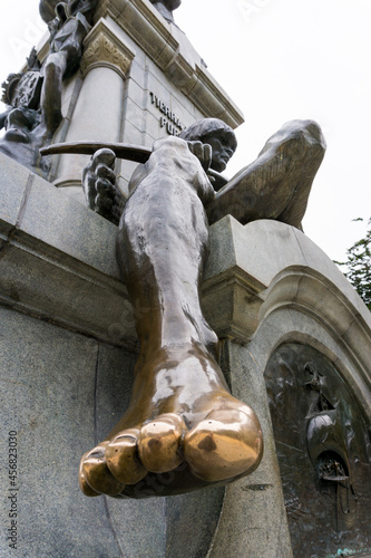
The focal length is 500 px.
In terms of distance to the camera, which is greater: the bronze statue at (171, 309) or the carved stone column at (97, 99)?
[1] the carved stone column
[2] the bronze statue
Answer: [1] the carved stone column
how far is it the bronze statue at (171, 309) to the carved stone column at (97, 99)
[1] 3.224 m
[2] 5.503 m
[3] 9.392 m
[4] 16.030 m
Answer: [1] 3.224 m
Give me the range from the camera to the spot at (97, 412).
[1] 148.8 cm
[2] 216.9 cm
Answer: [2] 216.9 cm
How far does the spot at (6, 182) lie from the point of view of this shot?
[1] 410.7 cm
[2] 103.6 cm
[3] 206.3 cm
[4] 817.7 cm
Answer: [3] 206.3 cm
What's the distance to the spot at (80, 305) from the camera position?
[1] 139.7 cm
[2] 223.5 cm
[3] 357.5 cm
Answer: [2] 223.5 cm
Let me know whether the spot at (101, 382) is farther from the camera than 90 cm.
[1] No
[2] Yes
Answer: [2] Yes
